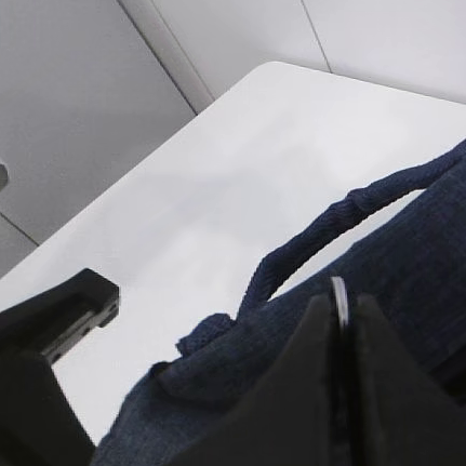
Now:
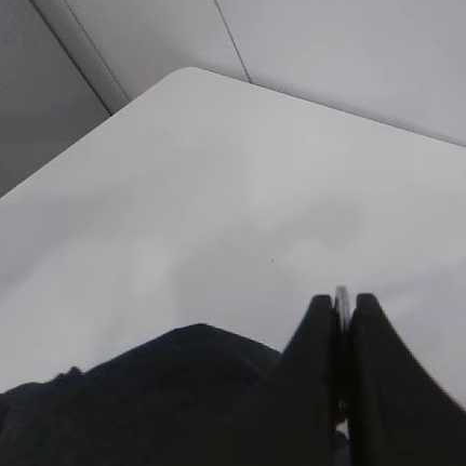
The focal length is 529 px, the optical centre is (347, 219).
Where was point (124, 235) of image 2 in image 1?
[222, 222]
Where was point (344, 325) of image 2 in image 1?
on the gripper
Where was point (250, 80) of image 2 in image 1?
[331, 71]
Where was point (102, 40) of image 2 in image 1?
[188, 41]
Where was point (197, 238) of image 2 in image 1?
[289, 223]
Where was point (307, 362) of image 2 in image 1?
on the gripper
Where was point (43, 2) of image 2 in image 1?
[134, 9]
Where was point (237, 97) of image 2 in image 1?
[318, 88]
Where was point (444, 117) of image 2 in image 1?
out of view
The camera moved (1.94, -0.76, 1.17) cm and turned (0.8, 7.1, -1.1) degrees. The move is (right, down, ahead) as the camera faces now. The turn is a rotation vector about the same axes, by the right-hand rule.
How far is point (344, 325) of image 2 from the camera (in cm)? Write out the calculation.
Same point in image 1: it moves with the camera, so can't triangulate
Depth ≈ 10.2 cm
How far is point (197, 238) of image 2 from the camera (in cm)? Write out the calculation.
Same point in image 1: (289, 223)
Lens distortion: small
With the camera's turn undone = (289, 223) rotated by (-0.8, -7.1, 1.1) degrees = (221, 229)
Disparity in x = 221 − 197 = 24 px
Pixels from centre = 221 − 347 = -126 px
Depth = (focal length × move right − pixels from centre × move ahead) ÷ disparity = (529 × 1.94 − (-126) × 1.17) ÷ 24 = (1026.26 − (-147.42)) ÷ 24 = 1173.68 ÷ 24 = 48.9 cm
